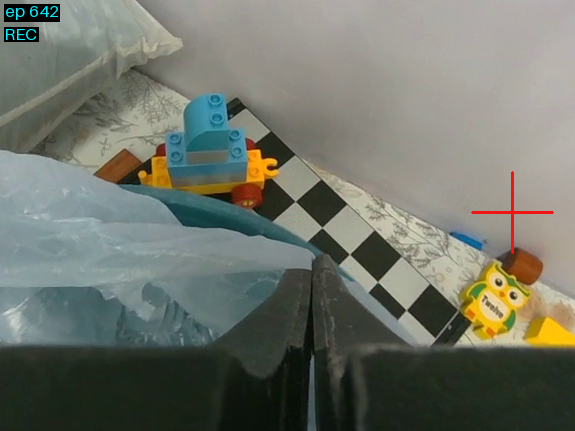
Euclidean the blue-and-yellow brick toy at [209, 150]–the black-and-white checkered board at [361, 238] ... 6.6 in
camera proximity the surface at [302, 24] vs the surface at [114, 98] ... the surface at [302, 24]
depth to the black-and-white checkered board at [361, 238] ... 17.4 in
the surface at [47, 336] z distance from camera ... 6.6 in
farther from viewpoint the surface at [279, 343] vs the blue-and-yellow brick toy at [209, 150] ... the blue-and-yellow brick toy at [209, 150]
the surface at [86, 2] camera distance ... 13.8 in
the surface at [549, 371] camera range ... 1.2 in
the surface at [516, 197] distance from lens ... 16.0 in
